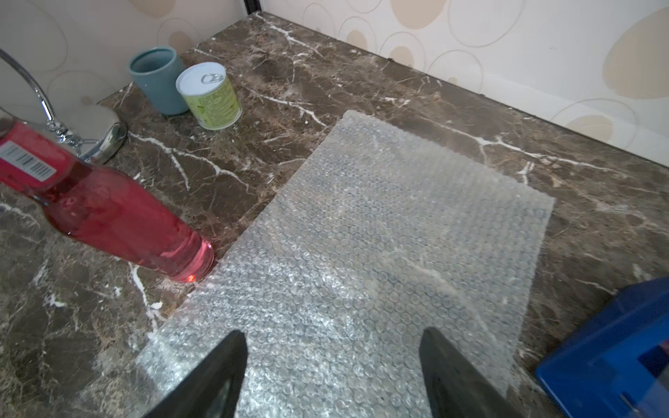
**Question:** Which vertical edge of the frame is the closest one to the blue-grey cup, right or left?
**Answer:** left

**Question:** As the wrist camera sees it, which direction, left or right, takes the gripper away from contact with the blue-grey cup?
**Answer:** right

